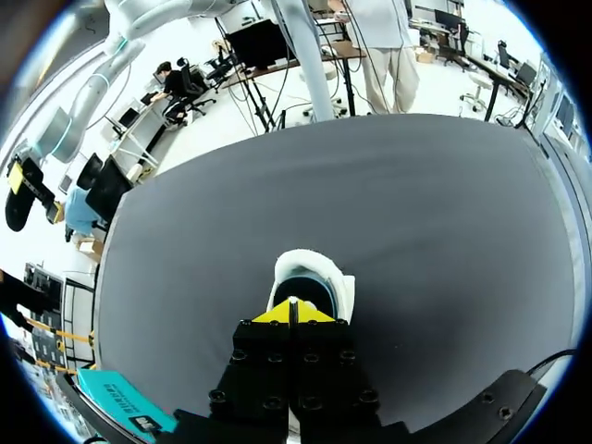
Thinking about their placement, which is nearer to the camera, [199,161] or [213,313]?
[213,313]

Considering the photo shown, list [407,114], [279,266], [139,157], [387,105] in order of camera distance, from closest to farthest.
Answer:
[279,266] → [407,114] → [387,105] → [139,157]

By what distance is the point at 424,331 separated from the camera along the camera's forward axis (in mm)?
186

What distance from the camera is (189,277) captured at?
0.323 meters

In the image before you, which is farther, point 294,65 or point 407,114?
point 294,65

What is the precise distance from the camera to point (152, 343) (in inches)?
11.08

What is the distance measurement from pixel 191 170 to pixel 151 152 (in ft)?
11.349

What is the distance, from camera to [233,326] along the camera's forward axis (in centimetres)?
26.1

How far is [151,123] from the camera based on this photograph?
2.604m

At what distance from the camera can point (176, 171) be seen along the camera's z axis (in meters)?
0.506

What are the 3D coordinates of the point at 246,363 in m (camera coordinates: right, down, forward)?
(-0.019, 0.053, 0.061)

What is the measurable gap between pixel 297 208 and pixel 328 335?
25.6 cm

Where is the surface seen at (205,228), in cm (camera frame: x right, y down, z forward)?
(-17.7, 0.3, 36.1)

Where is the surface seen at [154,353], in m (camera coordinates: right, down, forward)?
(-0.302, 0.273, 0.269)

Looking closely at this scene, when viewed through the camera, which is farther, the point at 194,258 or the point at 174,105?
the point at 174,105

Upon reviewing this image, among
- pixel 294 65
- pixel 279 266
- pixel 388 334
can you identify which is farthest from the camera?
pixel 294 65

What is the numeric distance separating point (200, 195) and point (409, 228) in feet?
1.392

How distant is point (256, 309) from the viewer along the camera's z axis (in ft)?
0.867

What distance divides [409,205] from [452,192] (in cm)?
9.6

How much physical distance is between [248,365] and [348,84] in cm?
128.9

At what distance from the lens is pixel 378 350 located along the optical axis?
195mm

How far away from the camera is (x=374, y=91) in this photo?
95.8cm

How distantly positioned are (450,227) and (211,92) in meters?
4.530
